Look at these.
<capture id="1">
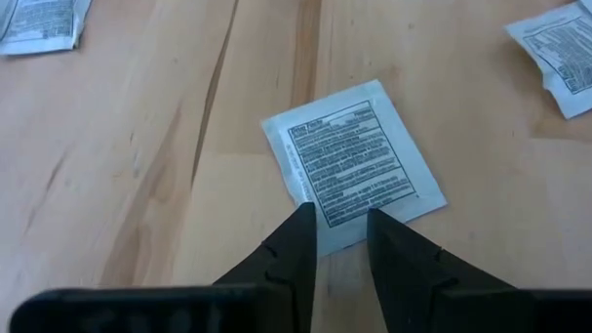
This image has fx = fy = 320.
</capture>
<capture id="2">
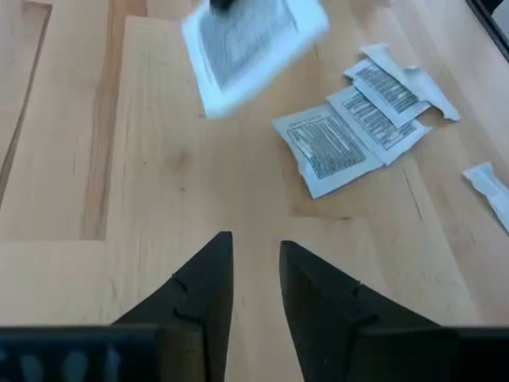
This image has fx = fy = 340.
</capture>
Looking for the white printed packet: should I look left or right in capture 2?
right
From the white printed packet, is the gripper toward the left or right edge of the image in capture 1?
left
